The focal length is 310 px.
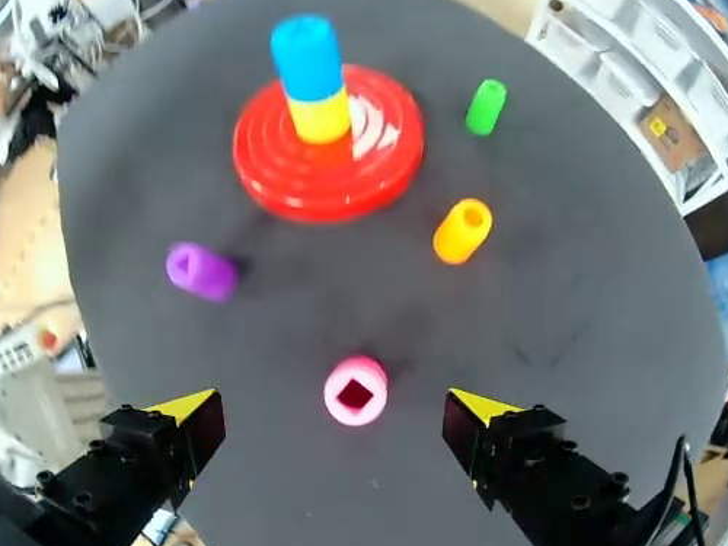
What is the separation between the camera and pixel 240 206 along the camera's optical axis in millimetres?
249

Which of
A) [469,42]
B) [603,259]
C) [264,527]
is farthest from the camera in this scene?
[469,42]

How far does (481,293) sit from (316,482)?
0.194m

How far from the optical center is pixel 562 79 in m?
0.276

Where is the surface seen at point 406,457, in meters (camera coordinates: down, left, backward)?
(0.137, -0.034, -0.198)

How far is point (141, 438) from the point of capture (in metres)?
0.050

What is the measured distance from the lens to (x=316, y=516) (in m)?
0.188

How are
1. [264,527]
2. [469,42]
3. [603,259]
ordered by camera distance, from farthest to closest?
1. [469,42]
2. [603,259]
3. [264,527]

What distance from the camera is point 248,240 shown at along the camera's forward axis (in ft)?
0.791

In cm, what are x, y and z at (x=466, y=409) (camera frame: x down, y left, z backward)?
(4.4, -3.4, -9.0)

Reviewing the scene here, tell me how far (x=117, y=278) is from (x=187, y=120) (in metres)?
0.194

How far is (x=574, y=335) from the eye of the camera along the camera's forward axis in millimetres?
213

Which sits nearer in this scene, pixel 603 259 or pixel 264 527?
pixel 264 527

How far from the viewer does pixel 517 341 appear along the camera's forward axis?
214mm

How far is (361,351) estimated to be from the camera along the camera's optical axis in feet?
0.714

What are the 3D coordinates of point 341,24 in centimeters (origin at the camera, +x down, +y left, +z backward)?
(-32.9, 2.3, -30.6)

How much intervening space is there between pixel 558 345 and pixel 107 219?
1.546ft

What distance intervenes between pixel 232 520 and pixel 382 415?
0.567 feet

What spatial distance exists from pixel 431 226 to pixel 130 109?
436mm

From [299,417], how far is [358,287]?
0.108 metres

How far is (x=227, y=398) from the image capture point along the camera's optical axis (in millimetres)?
213

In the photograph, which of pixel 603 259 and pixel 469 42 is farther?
pixel 469 42
